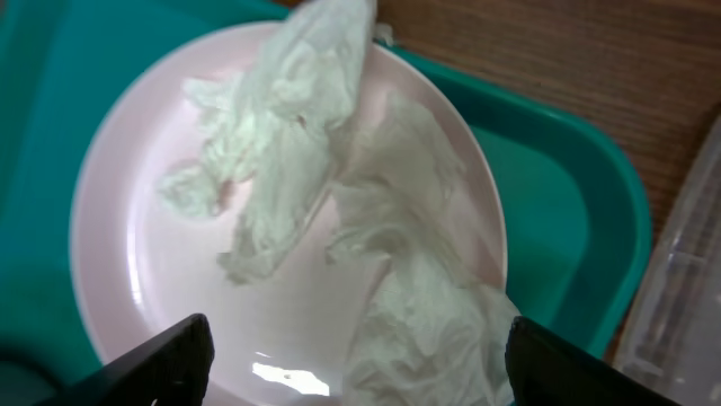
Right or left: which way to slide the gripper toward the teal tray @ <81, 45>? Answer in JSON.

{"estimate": "left"}

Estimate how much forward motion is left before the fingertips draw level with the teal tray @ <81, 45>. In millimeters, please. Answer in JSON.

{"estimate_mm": 135}

